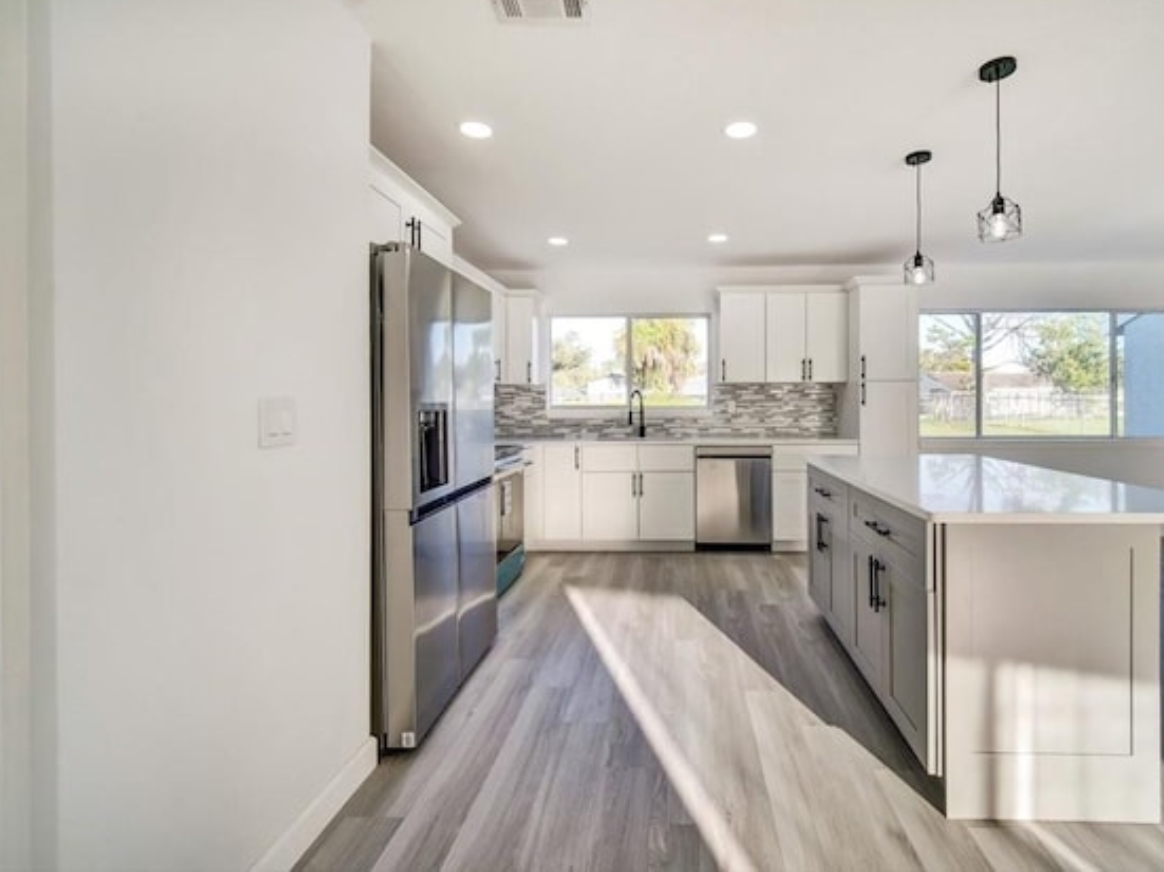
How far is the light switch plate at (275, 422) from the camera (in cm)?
141.5
